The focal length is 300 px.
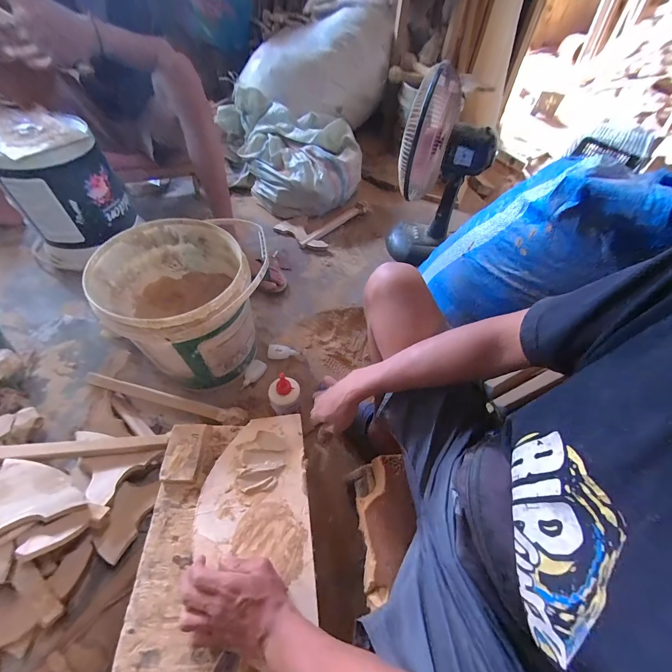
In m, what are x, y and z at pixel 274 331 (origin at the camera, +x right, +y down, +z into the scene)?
(-0.192, -0.014, 0.939)

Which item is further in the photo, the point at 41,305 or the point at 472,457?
the point at 41,305

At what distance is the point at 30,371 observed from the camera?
2.697 ft

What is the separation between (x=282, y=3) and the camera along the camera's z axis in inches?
55.34

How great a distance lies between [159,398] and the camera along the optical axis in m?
0.725

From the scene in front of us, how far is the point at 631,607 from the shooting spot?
192mm

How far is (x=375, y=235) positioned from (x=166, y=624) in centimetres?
123.0

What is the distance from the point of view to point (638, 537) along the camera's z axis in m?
0.204

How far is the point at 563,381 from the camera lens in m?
0.304

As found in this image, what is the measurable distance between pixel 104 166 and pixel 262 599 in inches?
43.86

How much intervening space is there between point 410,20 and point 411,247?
913 millimetres

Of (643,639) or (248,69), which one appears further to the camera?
(248,69)

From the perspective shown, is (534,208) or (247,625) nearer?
(247,625)

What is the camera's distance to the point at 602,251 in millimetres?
459

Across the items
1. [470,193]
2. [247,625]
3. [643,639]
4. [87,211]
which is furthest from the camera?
[470,193]

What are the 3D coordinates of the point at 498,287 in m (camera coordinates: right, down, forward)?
(0.330, -0.098, 0.611)

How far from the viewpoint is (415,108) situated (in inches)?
31.03

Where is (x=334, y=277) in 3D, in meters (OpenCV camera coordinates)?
(-0.004, -0.214, 1.105)

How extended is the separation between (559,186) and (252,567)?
2.397ft

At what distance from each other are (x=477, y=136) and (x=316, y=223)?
67.4cm

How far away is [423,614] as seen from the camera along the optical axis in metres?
0.357

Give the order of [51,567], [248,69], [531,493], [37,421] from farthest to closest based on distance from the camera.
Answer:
[248,69], [37,421], [51,567], [531,493]

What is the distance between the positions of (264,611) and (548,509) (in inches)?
14.15
